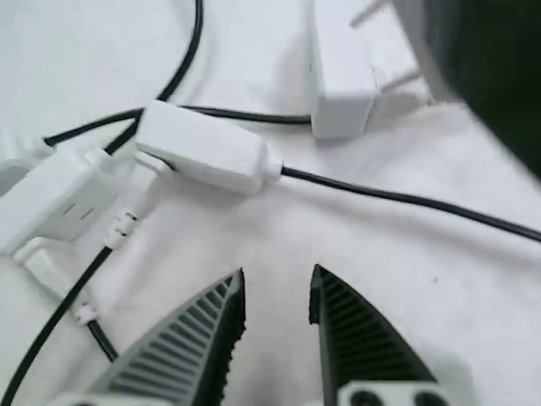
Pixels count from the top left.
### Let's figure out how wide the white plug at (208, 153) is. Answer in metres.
0.024

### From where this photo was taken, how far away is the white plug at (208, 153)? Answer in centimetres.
13.0

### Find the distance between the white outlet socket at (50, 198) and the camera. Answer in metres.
0.141

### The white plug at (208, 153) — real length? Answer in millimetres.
52

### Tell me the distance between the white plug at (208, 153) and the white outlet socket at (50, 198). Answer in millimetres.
62

